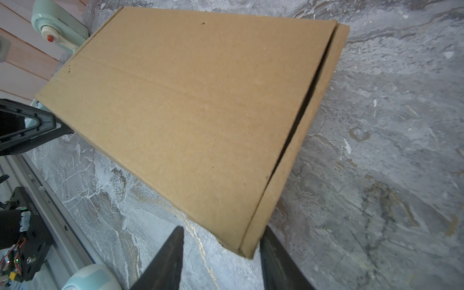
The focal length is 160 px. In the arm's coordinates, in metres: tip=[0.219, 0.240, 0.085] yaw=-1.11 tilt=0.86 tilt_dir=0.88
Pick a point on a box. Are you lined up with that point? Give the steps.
Box: at (192, 93)
Spot straight below the gripper: (218, 234)
Offset right in the picture ≈ -0.022 m
Offset up in the picture ≈ 0.093 m
Picture right, in the arm's axes = (cos(yaw), sin(yaw)) = (cos(-1.11), sin(-1.11)) = (0.445, -0.896)
Picture up, in the arm's axes = (-sin(yaw), cos(yaw)) = (0.896, 0.445)
Move = offset right * picture right + offset up * picture up = -0.022 * (0.445, -0.896) + 0.093 * (0.896, 0.445) = (0.074, 0.061) m
New position = tip + move = (0.219, 0.240) + (0.074, 0.061) = (0.293, 0.301) m
Length of the move = sqrt(0.074^2 + 0.061^2) = 0.096 m
Lined up (within 0.02 m)? 0.096 >= 0.02, so no
